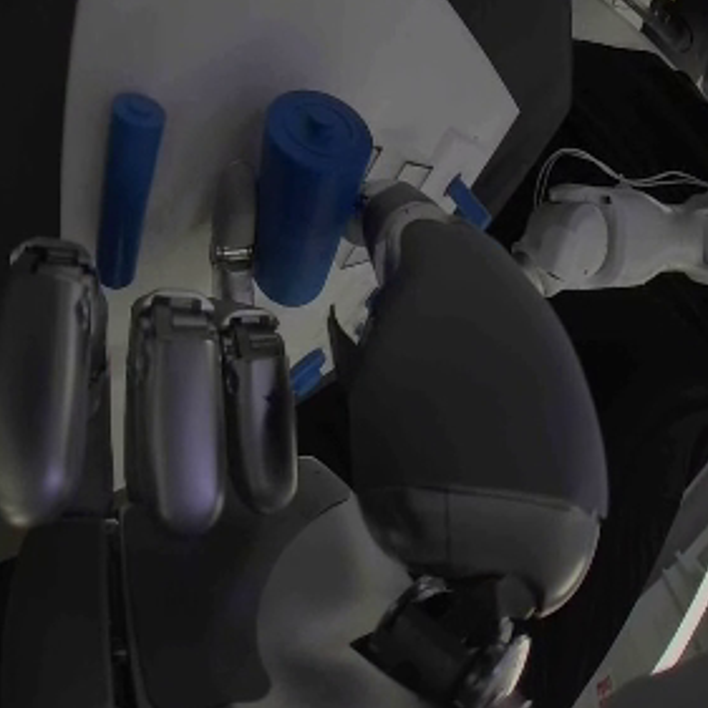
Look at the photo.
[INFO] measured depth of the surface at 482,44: 0.17 m.
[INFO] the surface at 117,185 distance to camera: 0.07 m.
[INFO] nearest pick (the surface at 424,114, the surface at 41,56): The surface at 41,56.
